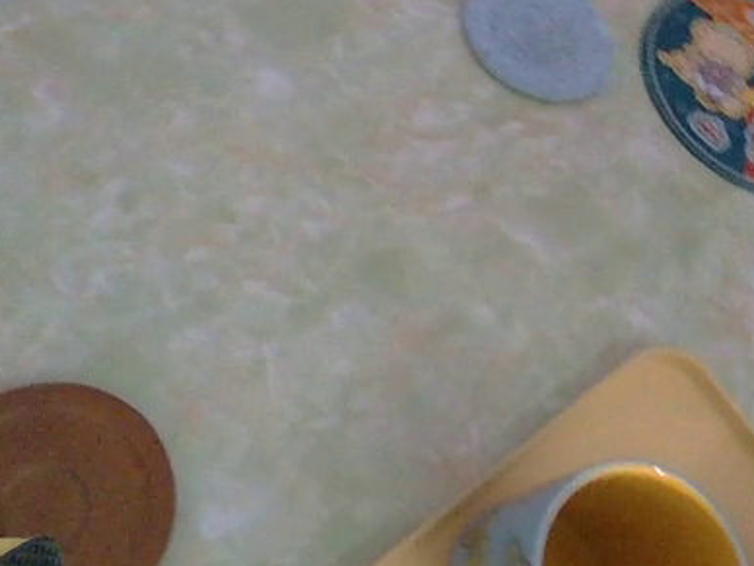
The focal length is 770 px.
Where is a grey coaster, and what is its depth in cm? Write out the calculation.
Pixel: (537, 34)
Opposite edges: (461, 16), (612, 54)
Size in pixels = sqrt((612 - 461)**2 + (54 - 16)**2) = 156 px
Actual size ~ 10.8 cm
Depth = focal length * actual size / size in pixels = 770 * 10.8 / 156 = 53.3 cm
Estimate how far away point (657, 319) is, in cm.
45.6
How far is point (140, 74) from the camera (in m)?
0.427
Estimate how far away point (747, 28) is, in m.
0.576
